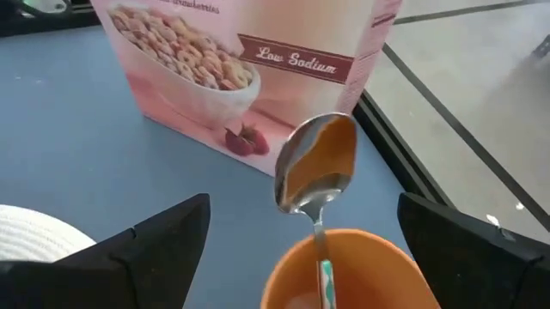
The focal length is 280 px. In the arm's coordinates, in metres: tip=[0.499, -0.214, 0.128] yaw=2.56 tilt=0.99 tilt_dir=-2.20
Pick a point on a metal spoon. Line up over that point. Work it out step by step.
Metal spoon: at (317, 163)
Going straight down, the gripper lands at: (301, 202)
Offset right in the image ≈ 0.004 m
Offset up in the image ≈ 0.007 m
Image right, in the arm's axes = (cos(yaw), sin(yaw)) = (cos(2.56), sin(2.56)) = (-0.836, 0.549)
Image up, in the arm's axes = (-sin(yaw), cos(yaw)) = (-0.549, -0.836)
Move = offset right · image right + offset up · image up = 0.004 · (-0.836, 0.549) + 0.007 · (-0.549, -0.836) = (-0.007, -0.004) m
New position = tip + move = (0.499, -0.214) + (-0.007, -0.004) = (0.492, -0.218) m
Distance to move = √((-0.007)² + (-0.004)²) = 0.008 m
Lined up before moving (within 0.02 m)? 0.008 < 0.02, so yes
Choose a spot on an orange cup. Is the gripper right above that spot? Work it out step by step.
Orange cup: at (345, 274)
Going straight down, the gripper lands at: (301, 202)
Offset right in the image ≈ 0.032 m
Offset up in the image ≈ -0.012 m
Image right, in the arm's axes = (cos(yaw), sin(yaw)) = (cos(2.56), sin(2.56)) = (-0.836, 0.549)
Image up, in the arm's axes = (-sin(yaw), cos(yaw)) = (-0.549, -0.836)
Move = offset right · image right + offset up · image up = 0.032 · (-0.836, 0.549) + (-0.012) · (-0.549, -0.836) = (-0.020, 0.028) m
New position = tip + move = (0.499, -0.214) + (-0.020, 0.028) = (0.479, -0.186) m
Distance to move = √((-0.020)² + 0.028²) = 0.034 m
Lined up (within 0.02 m)? 0.034 ≥ 0.02, so no
